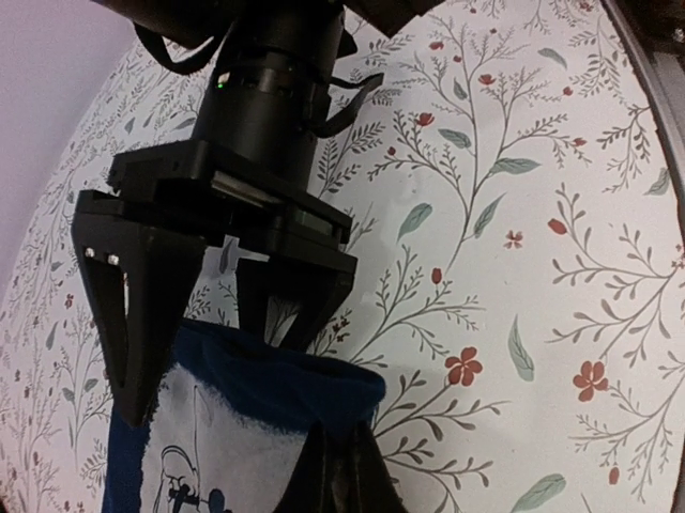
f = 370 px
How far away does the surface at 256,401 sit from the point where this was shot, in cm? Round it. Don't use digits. seventeen centimetres
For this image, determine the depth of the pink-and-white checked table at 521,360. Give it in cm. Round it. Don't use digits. pink-and-white checked table not found
